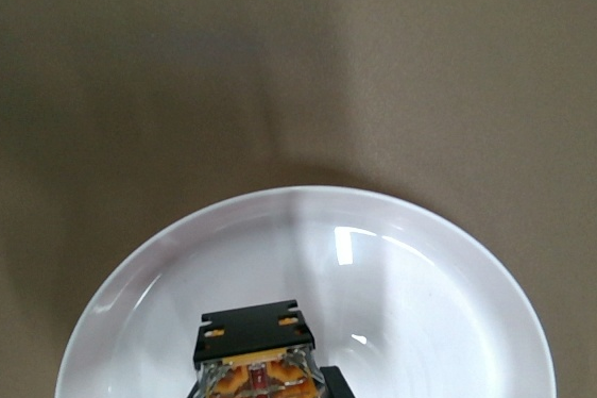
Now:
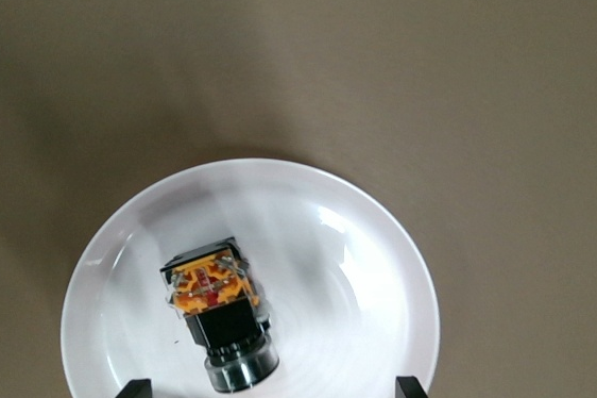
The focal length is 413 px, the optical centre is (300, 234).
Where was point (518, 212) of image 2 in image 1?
out of view
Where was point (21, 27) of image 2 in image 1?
out of view
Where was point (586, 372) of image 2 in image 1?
out of view
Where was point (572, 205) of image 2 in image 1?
out of view
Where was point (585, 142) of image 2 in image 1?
out of view
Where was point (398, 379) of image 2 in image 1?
on the gripper
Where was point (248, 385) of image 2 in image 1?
out of view
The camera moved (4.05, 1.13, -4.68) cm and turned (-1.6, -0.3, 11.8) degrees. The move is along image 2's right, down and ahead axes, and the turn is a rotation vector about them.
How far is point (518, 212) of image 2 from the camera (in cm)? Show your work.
In image 1: out of view, so can't triangulate
Estimated depth ~ 21.5 cm
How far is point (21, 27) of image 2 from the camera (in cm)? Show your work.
In image 1: out of view, so can't triangulate
Estimated depth ~ 17.6 cm
